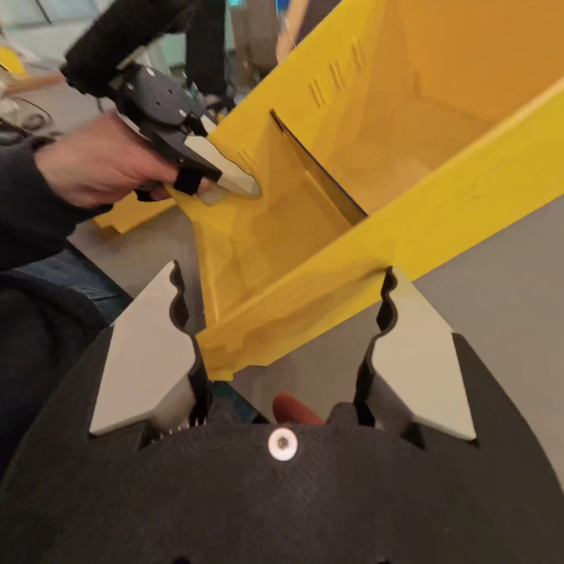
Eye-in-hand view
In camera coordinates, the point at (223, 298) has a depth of 22 cm.
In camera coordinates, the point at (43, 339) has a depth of 21 cm.
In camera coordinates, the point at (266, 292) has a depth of 12 cm.
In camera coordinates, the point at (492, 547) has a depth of 4 cm.
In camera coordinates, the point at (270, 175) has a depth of 28 cm.
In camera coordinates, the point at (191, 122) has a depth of 24 cm.
